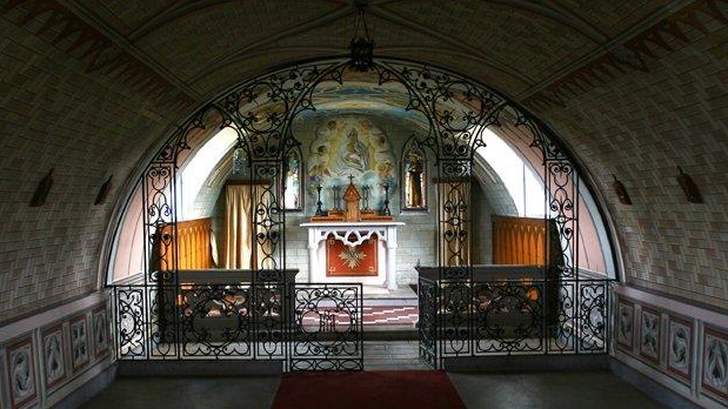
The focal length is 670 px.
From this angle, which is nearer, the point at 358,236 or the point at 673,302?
the point at 673,302

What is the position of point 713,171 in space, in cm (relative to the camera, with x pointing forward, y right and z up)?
(497, 258, 25)

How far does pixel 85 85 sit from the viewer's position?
4821 mm

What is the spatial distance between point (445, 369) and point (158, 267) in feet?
14.4

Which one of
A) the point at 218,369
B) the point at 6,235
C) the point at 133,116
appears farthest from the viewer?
the point at 218,369

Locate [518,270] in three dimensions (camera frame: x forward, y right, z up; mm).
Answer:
(9561, 2191, -945)

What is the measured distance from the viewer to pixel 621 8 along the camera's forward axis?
13.9 feet

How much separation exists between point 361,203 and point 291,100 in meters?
4.65

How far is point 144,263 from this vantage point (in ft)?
27.2

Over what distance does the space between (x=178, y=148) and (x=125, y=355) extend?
2498mm

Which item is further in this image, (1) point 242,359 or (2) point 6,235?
(1) point 242,359

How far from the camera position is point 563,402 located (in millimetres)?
6621

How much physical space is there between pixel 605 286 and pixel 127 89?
5.57m

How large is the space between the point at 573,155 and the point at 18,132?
564cm

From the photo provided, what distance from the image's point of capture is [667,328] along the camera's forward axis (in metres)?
6.48

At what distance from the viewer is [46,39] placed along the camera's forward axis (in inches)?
154

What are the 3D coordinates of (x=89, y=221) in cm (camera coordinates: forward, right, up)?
(680, -277, -17)

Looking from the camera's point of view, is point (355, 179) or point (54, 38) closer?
point (54, 38)

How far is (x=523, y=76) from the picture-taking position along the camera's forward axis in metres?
6.66

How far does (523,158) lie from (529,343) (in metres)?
2.63

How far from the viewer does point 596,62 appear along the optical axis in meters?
5.19

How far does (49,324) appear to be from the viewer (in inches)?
241

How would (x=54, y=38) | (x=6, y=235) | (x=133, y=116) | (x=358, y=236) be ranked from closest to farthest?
(x=54, y=38) < (x=6, y=235) < (x=133, y=116) < (x=358, y=236)
